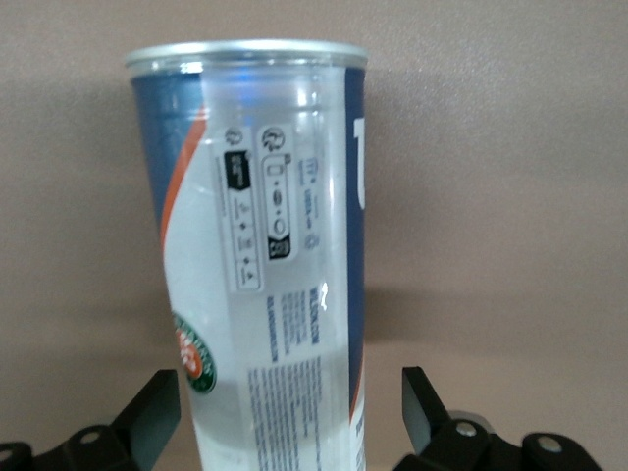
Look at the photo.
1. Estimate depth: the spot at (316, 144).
9.9cm.
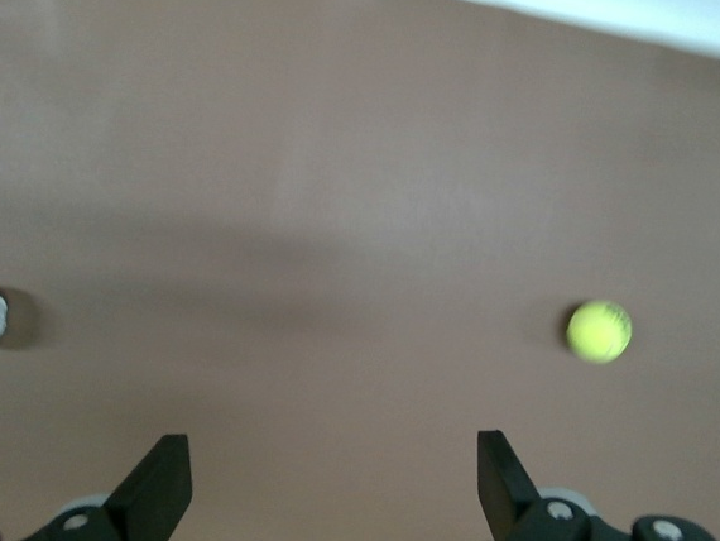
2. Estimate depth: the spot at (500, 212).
58.5cm.
